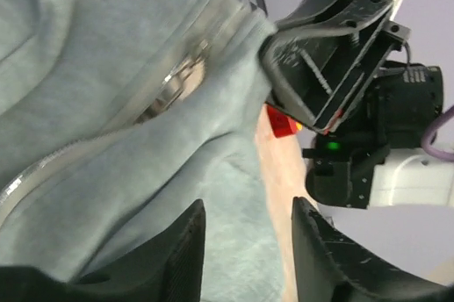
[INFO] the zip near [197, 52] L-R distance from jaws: left: 2.6 cm
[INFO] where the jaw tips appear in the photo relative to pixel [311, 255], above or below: above
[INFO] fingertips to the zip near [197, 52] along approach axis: 7.6 cm
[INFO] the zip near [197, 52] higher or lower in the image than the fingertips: higher
